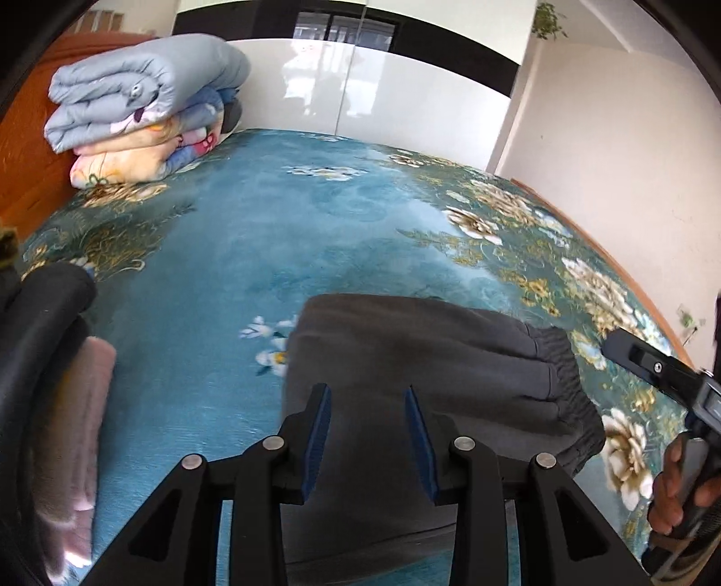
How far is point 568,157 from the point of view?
1.800 meters

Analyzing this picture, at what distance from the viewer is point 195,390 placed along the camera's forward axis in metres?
0.202

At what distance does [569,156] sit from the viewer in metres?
1.773

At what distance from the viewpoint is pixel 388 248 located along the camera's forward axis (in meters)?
0.421

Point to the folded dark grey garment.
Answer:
(432, 374)

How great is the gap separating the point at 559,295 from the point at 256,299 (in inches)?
20.35

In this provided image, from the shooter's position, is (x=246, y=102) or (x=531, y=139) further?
(x=531, y=139)

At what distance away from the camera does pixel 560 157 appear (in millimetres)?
1882

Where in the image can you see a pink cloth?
(76, 428)

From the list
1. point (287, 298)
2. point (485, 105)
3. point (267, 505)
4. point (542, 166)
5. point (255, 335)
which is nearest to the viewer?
point (267, 505)

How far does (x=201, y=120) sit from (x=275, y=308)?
74.2 centimetres

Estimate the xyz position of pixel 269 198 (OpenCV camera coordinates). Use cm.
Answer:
(-18.3, -22.9, 48.4)

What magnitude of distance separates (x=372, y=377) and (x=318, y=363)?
40mm

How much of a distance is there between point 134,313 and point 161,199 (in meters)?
0.348

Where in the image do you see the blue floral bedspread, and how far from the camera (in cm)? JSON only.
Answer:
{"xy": [271, 235], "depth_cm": 39.2}

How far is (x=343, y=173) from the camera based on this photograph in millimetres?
659

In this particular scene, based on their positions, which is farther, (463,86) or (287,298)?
(463,86)

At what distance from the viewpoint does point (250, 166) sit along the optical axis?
2.020ft

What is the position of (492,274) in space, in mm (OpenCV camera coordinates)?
(219, -69, 432)

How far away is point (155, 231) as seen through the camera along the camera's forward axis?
35.0cm
